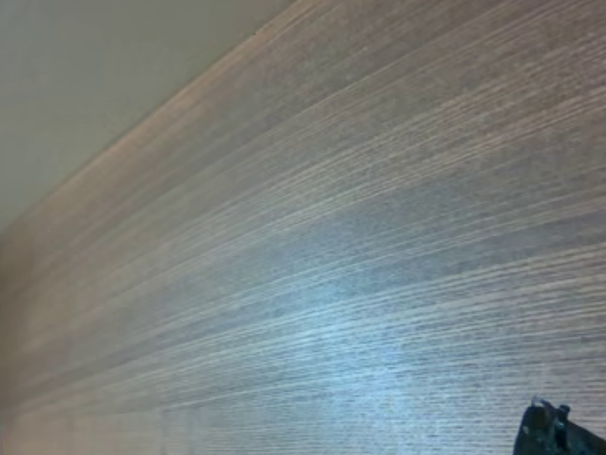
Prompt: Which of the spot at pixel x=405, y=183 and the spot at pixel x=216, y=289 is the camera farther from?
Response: The spot at pixel x=216, y=289.

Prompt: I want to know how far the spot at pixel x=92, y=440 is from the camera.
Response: 471 mm.

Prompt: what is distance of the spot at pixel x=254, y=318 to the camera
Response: 361 mm.

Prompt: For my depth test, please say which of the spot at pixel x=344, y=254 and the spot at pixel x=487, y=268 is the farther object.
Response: The spot at pixel x=344, y=254.

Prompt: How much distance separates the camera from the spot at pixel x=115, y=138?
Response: 563 mm.

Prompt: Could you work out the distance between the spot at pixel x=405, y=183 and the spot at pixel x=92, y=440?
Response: 371 mm.

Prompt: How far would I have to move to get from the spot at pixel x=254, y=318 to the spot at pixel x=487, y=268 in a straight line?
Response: 161 mm.

